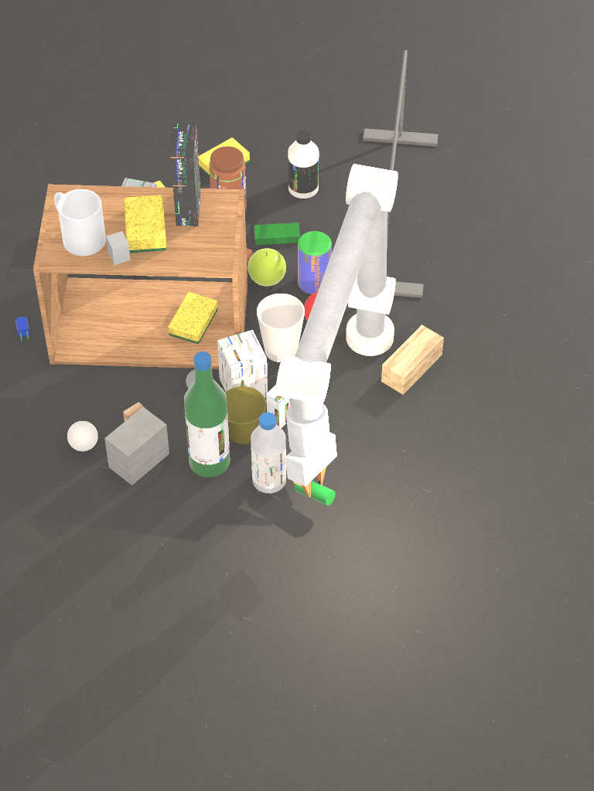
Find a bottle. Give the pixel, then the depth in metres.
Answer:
[303, 166], 3.617 metres

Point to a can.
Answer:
(312, 259)

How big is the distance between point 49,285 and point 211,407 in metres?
0.452

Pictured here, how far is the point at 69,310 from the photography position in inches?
137.28

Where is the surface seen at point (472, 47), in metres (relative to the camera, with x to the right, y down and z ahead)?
(0.398, -0.788, 3.983)

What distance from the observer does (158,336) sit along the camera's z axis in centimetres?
344.6

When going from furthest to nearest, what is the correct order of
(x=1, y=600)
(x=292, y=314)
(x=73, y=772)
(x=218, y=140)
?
(x=218, y=140) → (x=292, y=314) → (x=1, y=600) → (x=73, y=772)

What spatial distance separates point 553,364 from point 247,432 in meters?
0.623

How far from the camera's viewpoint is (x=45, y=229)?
10.699 ft

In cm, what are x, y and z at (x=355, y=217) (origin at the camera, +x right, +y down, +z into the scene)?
(10.0, -30.5, 301.3)

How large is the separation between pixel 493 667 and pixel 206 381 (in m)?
0.695

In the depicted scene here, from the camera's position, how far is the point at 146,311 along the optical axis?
3485 mm

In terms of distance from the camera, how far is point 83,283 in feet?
11.585

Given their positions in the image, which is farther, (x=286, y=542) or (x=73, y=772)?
(x=286, y=542)

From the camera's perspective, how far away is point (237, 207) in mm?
3295

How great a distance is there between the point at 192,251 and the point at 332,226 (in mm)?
498

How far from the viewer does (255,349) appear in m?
3.284

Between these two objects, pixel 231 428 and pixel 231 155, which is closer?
pixel 231 428

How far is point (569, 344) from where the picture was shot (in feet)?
11.295
